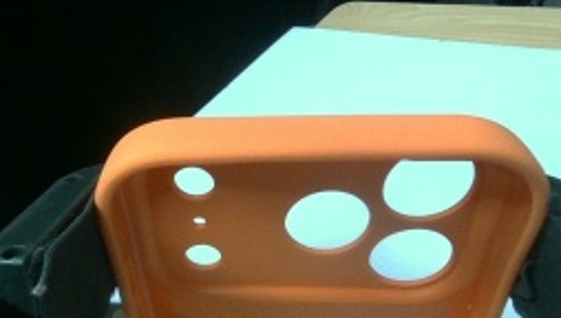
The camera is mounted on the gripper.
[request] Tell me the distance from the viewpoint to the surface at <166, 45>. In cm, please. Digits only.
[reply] 113.1
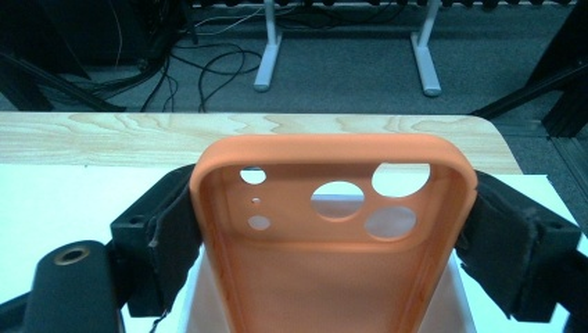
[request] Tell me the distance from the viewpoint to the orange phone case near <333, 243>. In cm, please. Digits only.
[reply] 9.2
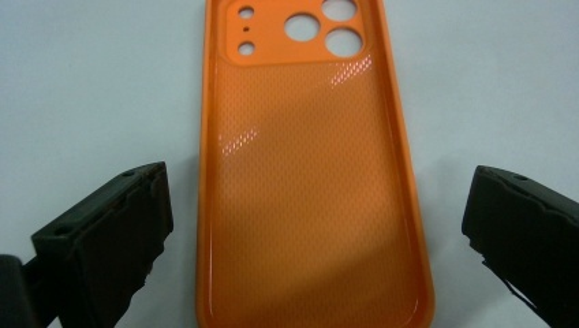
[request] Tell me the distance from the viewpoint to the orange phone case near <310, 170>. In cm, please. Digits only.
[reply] 11.3
